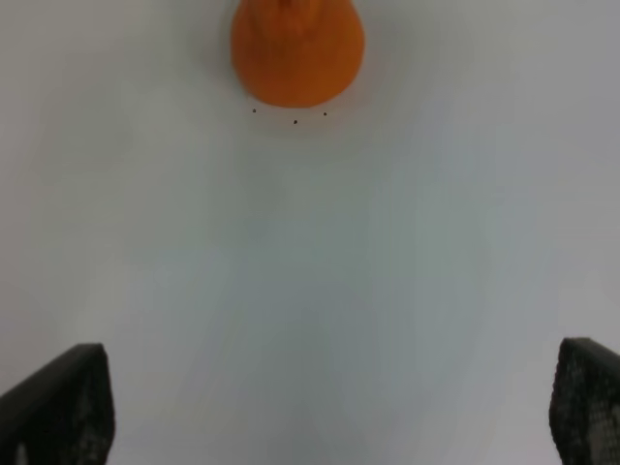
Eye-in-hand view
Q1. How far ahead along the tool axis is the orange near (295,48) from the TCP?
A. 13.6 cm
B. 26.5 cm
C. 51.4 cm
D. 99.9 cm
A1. B

